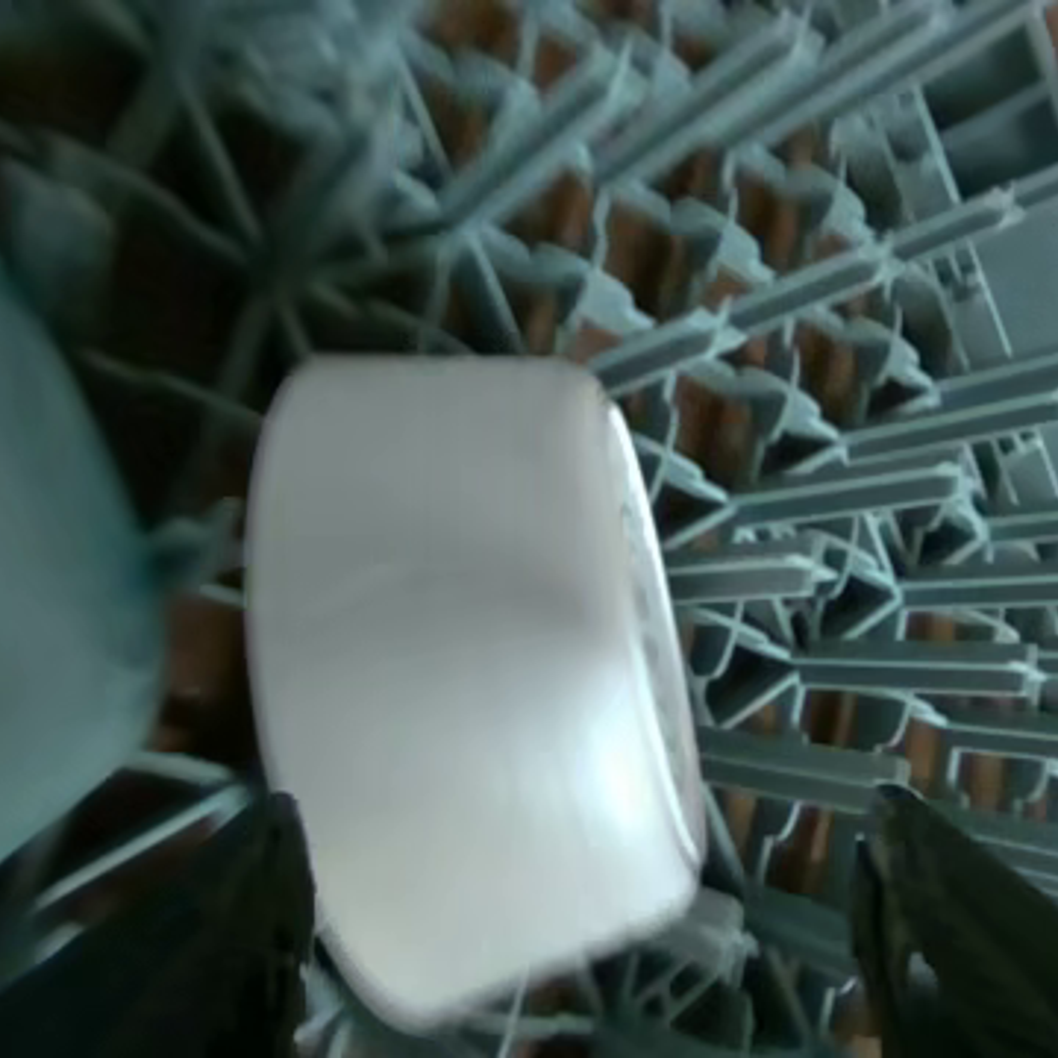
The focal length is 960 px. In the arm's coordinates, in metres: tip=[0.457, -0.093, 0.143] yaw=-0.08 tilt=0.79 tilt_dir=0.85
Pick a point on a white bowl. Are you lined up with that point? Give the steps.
White bowl: at (474, 677)
Going straight down, the gripper lands at: (413, 826)
Offset right in the image ≈ 0.004 m
Offset up in the image ≈ 0.019 m
Image right, in the arm's axes = (cos(yaw), sin(yaw)) = (cos(-0.08), sin(-0.08)) = (0.997, -0.080)
Image up, in the arm's axes = (-sin(yaw), cos(yaw)) = (0.080, 0.997)
Move = offset right * image right + offset up * image up = 0.004 * (0.997, -0.080) + 0.019 * (0.080, 0.997) = (0.006, 0.019) m
New position = tip + move = (0.457, -0.093) + (0.006, 0.019) = (0.463, -0.074) m
Length of the move = sqrt(0.006^2 + 0.019^2) = 0.01992 m
Lined up (within 0.02 m)? 0.01992 < 0.02, so yes
